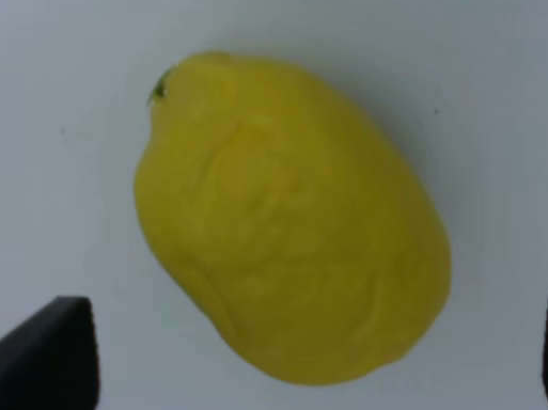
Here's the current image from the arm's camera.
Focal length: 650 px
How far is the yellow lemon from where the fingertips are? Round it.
Approximately 3 cm
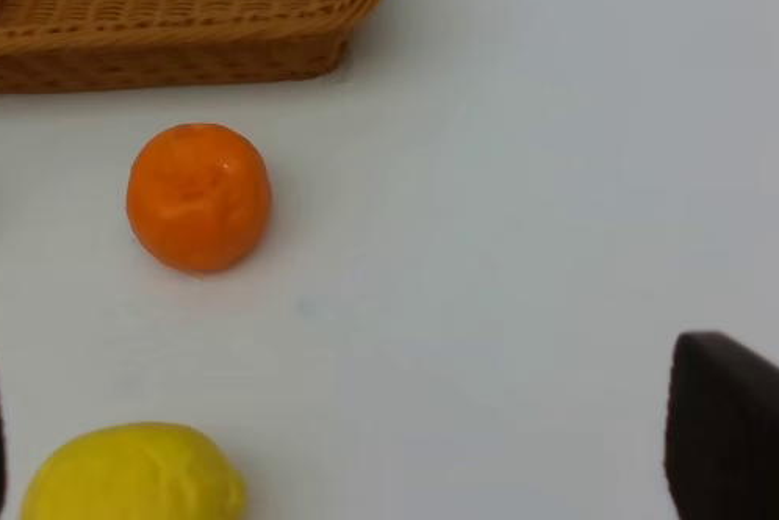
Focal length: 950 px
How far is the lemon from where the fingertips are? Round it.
Approximately 25 cm
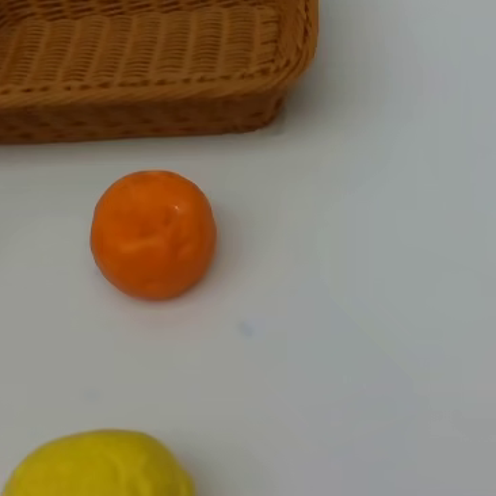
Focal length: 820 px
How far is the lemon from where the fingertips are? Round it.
Approximately 25 cm
